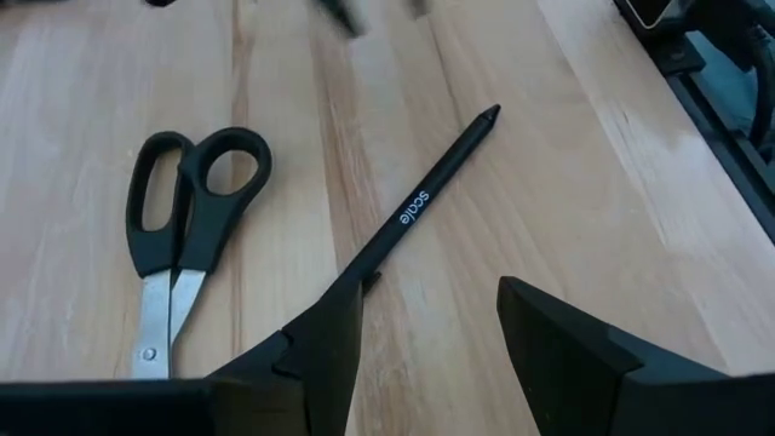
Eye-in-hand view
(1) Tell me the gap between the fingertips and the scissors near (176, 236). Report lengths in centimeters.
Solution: About 12.6 centimeters straight-line.
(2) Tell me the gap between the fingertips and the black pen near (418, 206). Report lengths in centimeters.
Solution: About 7.2 centimeters straight-line.
